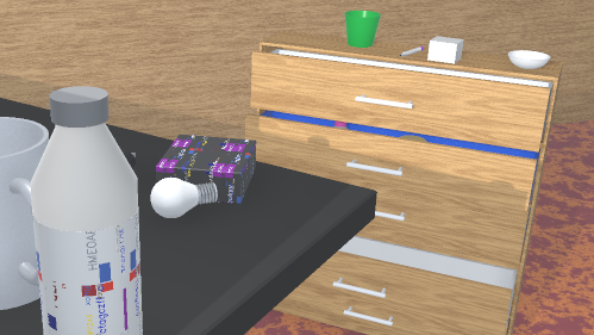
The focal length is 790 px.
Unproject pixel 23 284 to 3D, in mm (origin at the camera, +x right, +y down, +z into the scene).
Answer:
(-179, 76, 502)

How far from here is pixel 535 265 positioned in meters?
2.616

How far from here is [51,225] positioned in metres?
0.402

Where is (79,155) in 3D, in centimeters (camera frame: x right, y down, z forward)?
(-11.1, -0.6, 39.7)

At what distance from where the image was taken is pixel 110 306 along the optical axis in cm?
42.4

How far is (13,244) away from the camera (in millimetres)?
488

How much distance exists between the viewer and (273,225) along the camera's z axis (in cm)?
63.6

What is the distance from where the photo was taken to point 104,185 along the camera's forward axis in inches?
15.78

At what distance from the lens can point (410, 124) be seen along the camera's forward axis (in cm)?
186.9

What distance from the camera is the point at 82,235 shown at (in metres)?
0.402

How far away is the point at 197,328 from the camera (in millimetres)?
495
